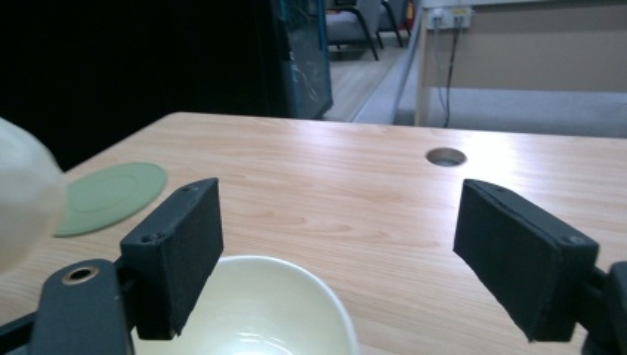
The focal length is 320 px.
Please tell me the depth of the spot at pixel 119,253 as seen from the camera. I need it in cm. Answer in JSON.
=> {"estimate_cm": 33.3}
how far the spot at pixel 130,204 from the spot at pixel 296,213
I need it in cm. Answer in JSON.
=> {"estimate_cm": 21.4}
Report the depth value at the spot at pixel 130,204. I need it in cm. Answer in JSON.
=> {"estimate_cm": 39.9}
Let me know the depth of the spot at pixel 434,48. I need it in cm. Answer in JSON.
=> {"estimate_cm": 138.8}
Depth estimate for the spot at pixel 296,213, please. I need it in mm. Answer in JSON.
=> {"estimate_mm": 354}
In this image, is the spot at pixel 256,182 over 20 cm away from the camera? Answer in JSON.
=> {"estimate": true}
